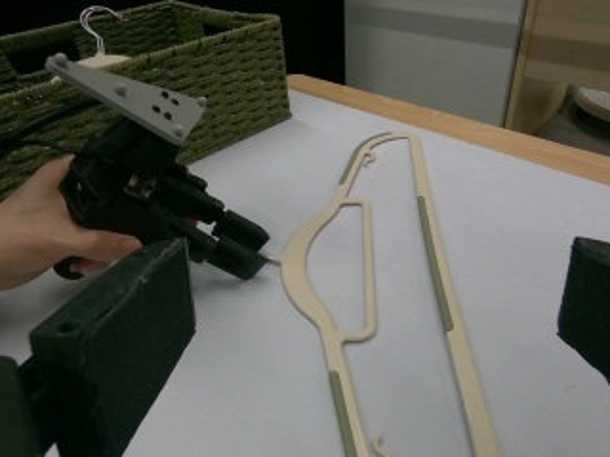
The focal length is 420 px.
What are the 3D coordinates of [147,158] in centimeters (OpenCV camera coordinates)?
(-10.0, -4.5, 27.5)

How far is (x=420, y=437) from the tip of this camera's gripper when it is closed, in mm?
149

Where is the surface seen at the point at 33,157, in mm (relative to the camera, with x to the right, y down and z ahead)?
(-230, -61, 371)

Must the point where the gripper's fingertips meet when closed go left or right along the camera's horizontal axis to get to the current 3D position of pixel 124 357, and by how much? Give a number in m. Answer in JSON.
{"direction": "left", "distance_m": 0.047}

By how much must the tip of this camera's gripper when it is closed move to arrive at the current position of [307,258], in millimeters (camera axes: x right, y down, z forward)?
(-15, 17, 219)

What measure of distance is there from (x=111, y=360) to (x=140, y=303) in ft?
0.035

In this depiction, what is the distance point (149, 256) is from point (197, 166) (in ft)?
1.311

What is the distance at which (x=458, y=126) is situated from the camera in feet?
1.702

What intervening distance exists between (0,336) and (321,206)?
0.258m

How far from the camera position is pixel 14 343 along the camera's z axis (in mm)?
299

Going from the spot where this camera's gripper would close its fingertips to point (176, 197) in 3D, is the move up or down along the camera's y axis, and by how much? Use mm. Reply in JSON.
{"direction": "up", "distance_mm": 29}

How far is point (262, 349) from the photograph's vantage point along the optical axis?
0.879 feet

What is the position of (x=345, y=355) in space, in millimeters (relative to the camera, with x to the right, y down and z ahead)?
(26, 79, 256)

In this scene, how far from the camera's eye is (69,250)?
0.277 metres

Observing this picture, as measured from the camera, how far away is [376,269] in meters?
0.310

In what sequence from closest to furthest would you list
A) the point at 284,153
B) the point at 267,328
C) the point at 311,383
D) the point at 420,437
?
the point at 420,437 → the point at 311,383 → the point at 267,328 → the point at 284,153

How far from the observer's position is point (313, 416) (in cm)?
22.8

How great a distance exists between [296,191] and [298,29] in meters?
1.226

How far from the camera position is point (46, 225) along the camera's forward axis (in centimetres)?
27.8

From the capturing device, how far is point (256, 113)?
502 millimetres

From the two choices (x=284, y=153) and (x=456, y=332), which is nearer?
(x=456, y=332)

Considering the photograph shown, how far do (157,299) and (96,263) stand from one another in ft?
0.796

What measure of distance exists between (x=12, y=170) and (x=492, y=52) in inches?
55.76

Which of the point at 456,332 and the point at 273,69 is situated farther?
the point at 273,69

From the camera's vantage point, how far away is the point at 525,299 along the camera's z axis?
26.9cm

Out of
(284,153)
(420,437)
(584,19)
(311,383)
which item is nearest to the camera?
(420,437)

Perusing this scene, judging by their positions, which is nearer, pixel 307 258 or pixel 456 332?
pixel 456 332
